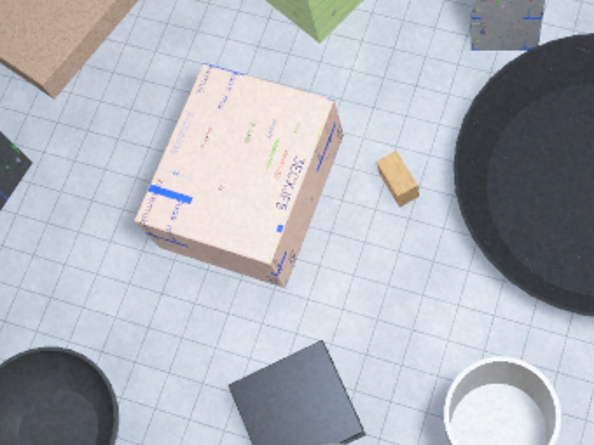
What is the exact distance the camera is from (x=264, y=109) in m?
0.837

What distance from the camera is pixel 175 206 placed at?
822 mm

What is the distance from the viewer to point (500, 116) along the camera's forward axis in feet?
2.845

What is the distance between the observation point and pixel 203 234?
811mm

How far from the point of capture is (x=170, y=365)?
0.860 metres
